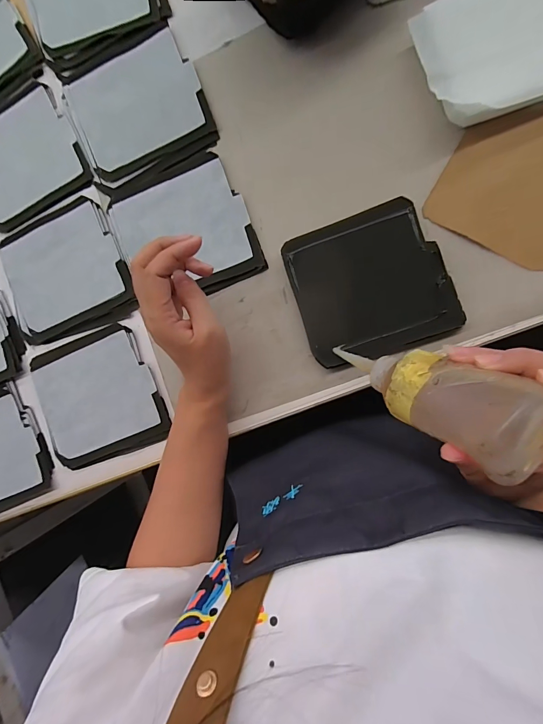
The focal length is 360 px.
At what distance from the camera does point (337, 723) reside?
152 mm

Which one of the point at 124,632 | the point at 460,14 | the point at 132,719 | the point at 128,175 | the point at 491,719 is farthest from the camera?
the point at 128,175

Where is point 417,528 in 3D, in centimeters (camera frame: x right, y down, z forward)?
(8.6, 9.7, 20.9)

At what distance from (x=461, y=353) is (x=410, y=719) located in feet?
0.628

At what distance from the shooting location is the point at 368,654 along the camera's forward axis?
0.562ft

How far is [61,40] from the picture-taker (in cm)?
39.2

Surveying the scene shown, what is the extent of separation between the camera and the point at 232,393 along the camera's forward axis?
36.7 cm

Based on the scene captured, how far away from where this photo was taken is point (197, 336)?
11.63 inches

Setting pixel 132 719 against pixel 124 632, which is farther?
pixel 124 632

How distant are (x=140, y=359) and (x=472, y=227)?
354 mm

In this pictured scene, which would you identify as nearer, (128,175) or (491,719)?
(491,719)

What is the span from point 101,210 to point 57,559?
26.28 inches

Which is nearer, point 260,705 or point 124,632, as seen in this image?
point 260,705

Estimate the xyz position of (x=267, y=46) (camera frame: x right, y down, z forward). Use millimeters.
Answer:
(-4, -312, 354)

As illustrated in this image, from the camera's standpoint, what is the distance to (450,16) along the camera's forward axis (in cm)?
30.9

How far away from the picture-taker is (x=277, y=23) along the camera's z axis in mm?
345

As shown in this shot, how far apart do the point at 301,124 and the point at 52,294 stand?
1.061ft

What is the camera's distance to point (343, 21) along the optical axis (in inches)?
13.53

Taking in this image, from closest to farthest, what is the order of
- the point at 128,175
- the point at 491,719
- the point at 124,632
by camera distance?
the point at 491,719 < the point at 124,632 < the point at 128,175

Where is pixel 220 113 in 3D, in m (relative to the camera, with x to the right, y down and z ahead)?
(-0.052, -0.253, 0.365)

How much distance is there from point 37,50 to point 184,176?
0.226 meters

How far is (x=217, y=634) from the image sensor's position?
201 mm

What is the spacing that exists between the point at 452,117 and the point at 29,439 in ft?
1.779
